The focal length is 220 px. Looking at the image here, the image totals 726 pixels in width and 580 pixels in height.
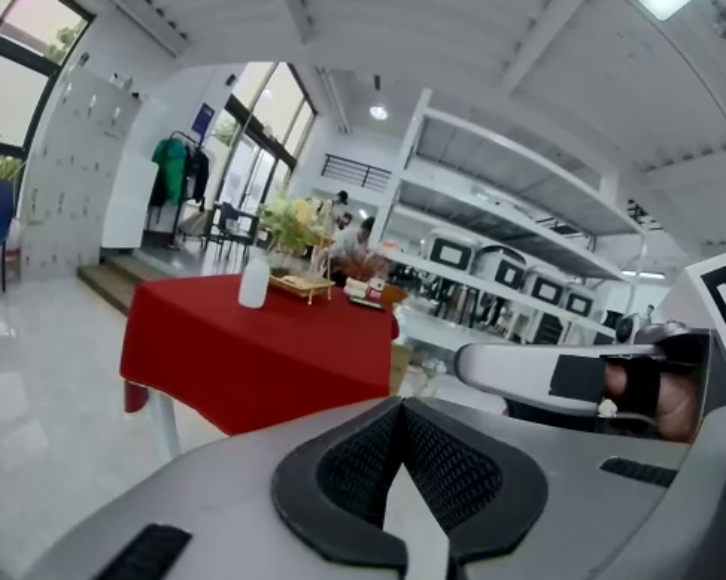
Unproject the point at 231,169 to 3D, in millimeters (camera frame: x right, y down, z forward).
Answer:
(-2632, -2333, 3903)

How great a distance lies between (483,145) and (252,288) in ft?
4.632

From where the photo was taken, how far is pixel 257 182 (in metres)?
4.753

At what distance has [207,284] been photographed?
57.7cm

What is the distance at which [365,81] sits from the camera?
13.511 feet

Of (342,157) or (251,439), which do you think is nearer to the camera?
(251,439)

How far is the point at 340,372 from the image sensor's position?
14.43 inches

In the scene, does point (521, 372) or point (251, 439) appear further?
point (521, 372)

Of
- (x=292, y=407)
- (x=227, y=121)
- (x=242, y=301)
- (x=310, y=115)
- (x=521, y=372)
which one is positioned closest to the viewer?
(x=521, y=372)

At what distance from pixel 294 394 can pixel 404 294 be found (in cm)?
123.7

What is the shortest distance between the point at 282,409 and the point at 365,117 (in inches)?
295.93

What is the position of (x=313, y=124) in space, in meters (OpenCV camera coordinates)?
(-1.553, -4.768, 5.697)

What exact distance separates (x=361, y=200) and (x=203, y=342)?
20.697 feet

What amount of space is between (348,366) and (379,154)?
6.916 meters

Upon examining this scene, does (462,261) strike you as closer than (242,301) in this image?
No

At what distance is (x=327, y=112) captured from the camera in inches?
219.37

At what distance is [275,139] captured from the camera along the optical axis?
14.940 feet

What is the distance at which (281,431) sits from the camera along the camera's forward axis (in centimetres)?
7.8

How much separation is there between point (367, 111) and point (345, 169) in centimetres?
178.7

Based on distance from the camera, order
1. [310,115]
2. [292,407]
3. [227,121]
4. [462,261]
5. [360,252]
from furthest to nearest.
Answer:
[310,115], [227,121], [462,261], [360,252], [292,407]

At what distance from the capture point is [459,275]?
45.20 inches

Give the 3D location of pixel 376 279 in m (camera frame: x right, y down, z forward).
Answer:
(0.078, -0.062, 1.321)

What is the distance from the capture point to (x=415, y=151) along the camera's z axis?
4.964 ft
